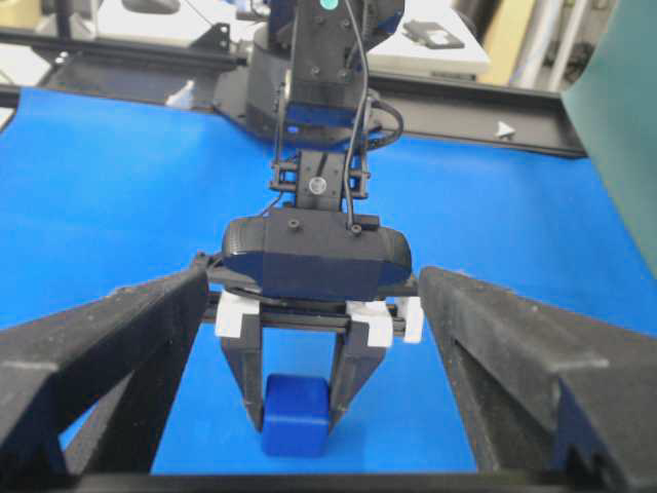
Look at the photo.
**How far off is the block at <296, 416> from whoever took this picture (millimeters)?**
410 mm

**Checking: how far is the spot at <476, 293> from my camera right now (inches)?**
5.1 in

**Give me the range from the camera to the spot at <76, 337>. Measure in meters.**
0.102 m

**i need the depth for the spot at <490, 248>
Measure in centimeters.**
64.8 cm

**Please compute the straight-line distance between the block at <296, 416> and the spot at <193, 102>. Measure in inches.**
19.6 in

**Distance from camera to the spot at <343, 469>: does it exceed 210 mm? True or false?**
true

